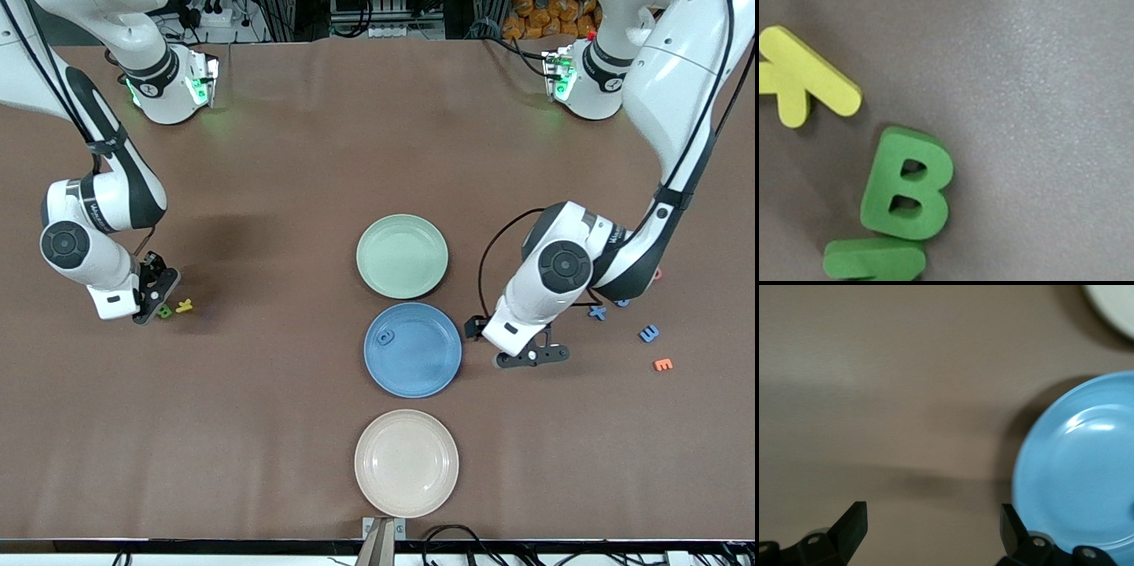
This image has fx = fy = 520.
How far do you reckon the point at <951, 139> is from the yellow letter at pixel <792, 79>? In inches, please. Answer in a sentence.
Taking depth into account, the point at <951, 139> and the yellow letter at pixel <792, 79> are 1.9 inches apart.
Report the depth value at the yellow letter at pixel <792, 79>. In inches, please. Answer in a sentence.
Along the camera's viewing axis, the yellow letter at pixel <792, 79> is 5.5 inches out.
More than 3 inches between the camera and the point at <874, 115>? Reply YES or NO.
YES
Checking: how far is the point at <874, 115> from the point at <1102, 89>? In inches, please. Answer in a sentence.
From the point at <874, 115> to the point at <1102, 89> it is 2.6 inches.
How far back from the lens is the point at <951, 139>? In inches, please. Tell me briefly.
The scene depth at the point at <951, 139> is 6.1 inches.
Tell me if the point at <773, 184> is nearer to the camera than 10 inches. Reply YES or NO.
YES
